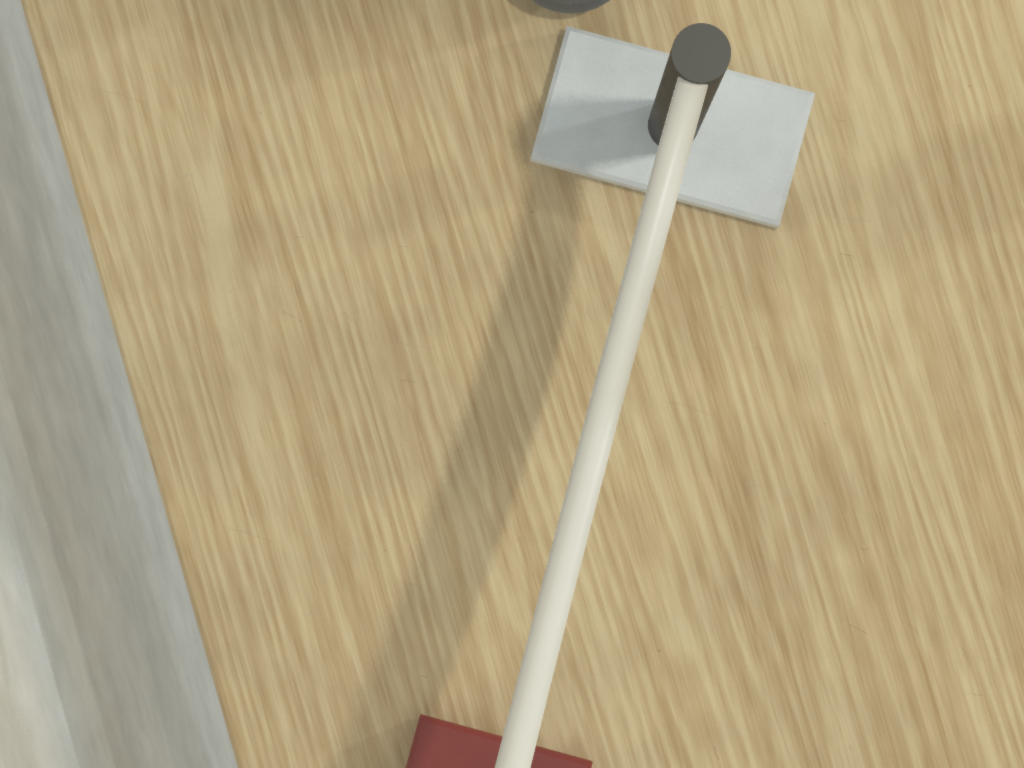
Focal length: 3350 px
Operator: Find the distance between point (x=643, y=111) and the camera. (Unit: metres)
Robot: Somewhere near 1.5 m.
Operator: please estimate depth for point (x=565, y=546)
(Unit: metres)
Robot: Approximately 1.2 m.
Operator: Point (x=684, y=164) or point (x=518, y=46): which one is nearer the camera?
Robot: Looks like point (x=684, y=164).
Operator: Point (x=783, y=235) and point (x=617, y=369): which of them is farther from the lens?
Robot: Point (x=783, y=235) is the farther one.
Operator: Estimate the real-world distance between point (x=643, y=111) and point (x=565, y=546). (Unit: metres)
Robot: Roughly 0.3 m in a straight line.
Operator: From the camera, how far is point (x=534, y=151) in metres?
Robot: It's about 1.5 m away.
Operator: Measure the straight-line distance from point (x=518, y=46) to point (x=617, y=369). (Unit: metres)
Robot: Roughly 0.3 m in a straight line.
